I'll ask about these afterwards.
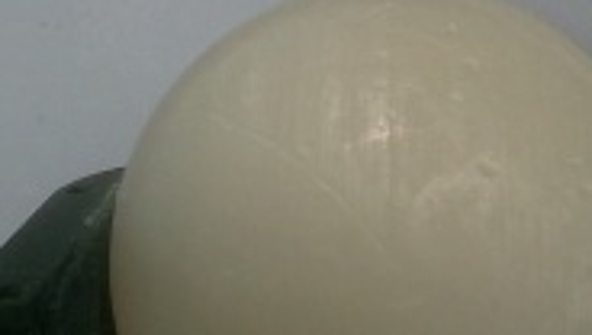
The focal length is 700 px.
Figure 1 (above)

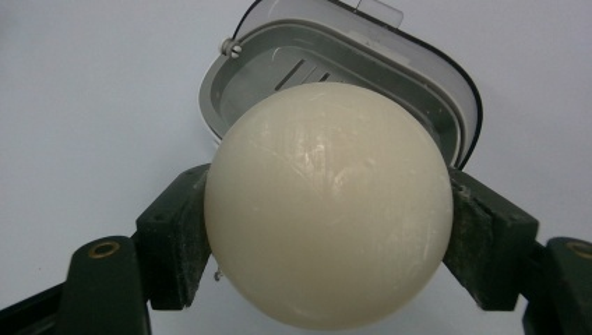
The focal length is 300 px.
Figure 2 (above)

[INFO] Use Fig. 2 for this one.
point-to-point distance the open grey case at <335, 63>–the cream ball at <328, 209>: 11.6 centimetres.
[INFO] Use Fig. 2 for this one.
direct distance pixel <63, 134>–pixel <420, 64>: 24.2 centimetres.
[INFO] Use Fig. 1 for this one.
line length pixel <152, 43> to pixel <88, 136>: 2.0 centimetres.
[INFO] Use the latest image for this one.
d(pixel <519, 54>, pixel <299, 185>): 18.1 centimetres.
